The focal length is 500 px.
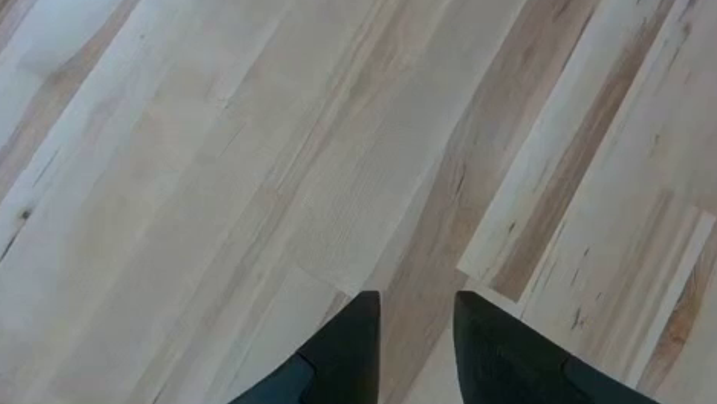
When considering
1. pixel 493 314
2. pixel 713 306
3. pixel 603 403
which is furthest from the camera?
pixel 713 306

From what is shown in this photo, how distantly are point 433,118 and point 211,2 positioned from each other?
0.546 feet

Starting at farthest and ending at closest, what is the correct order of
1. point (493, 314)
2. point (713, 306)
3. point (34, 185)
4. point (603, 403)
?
point (34, 185) > point (713, 306) > point (493, 314) > point (603, 403)

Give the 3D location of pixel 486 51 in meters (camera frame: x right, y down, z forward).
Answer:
(0.085, -0.099, 0.330)

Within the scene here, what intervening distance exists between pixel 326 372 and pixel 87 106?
1.055ft

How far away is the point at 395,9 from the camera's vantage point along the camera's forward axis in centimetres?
33.6

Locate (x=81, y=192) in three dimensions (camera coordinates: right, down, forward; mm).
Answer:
(-173, -6, 317)

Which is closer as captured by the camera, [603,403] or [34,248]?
[603,403]

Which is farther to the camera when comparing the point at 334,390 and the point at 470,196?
the point at 470,196

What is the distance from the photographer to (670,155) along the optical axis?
0.315 meters

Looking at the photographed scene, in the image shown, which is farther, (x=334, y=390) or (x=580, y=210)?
(x=580, y=210)

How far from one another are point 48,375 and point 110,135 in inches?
5.96

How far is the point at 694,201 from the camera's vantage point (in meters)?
0.309

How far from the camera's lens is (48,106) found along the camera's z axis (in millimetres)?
327

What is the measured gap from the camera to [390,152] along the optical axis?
1.045ft

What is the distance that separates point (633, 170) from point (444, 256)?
0.136 meters

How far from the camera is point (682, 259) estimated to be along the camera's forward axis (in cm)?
30.3

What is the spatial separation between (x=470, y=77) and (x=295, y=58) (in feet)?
0.376

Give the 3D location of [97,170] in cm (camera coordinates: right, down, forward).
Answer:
(-16.5, -1.9, 31.9)

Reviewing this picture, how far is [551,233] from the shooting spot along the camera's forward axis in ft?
1.008

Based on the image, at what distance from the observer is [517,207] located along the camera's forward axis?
1.019ft

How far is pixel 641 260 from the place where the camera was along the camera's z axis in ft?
0.995

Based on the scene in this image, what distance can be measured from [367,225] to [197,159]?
11.5 centimetres
